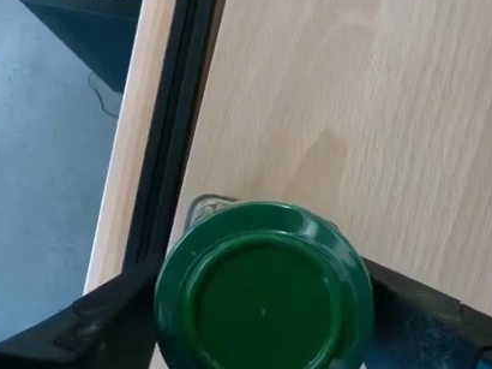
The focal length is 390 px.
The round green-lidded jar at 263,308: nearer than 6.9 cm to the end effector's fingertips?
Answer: yes
